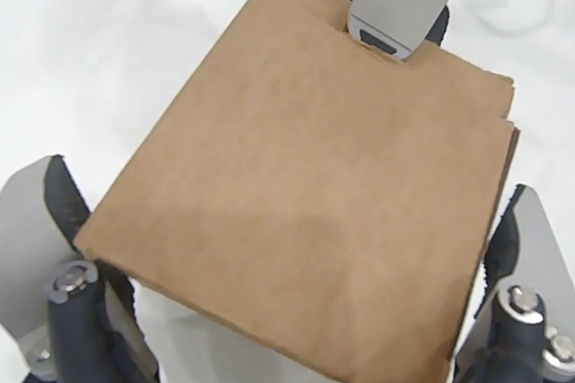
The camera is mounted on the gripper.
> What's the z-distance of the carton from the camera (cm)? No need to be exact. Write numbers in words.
Nine centimetres.
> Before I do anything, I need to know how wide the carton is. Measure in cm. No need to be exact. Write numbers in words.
Eight centimetres.
